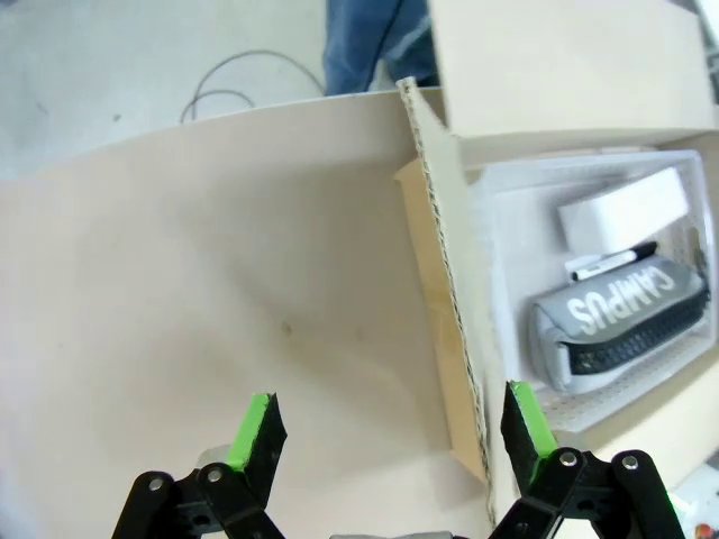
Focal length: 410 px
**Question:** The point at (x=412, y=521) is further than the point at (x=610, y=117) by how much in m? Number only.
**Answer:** 0.090

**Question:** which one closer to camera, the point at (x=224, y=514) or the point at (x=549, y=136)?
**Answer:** point at (x=224, y=514)

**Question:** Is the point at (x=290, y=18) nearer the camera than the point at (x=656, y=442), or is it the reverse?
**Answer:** point at (x=656, y=442)

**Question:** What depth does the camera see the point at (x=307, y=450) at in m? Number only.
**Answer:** 0.311

